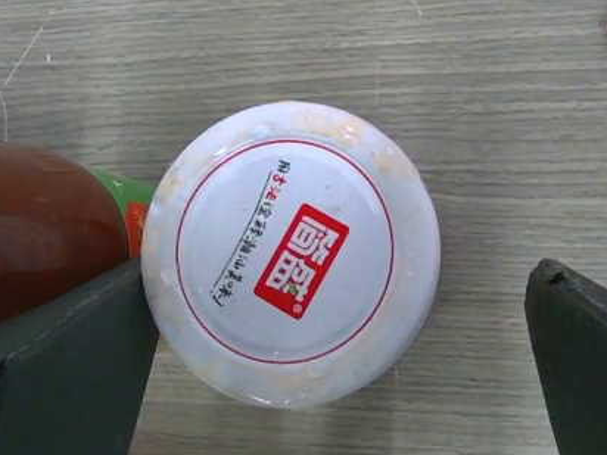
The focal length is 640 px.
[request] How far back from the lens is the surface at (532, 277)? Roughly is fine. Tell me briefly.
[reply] Approximately 0.15 m.
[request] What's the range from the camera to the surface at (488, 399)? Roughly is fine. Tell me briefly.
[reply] Estimated at 0.21 m.
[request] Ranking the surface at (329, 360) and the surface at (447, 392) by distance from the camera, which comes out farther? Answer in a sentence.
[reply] That would be the surface at (447, 392).
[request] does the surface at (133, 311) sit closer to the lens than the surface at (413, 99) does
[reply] yes
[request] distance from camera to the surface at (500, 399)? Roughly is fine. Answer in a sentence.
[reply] It's roughly 0.20 m from the lens.
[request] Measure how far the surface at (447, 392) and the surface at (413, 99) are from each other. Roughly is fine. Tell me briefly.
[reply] Approximately 0.10 m.
